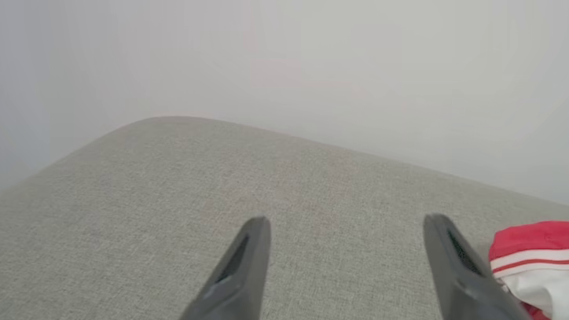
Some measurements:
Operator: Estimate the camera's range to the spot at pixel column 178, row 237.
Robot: 30.7 centimetres
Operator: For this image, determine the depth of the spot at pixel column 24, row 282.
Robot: 26.7 centimetres
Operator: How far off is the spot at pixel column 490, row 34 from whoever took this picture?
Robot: 50.5 centimetres
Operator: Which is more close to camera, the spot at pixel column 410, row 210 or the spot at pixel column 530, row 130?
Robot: the spot at pixel column 410, row 210
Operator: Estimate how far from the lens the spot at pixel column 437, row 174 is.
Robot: 43.3 centimetres
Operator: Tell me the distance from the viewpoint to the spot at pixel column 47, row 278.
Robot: 27.0 centimetres
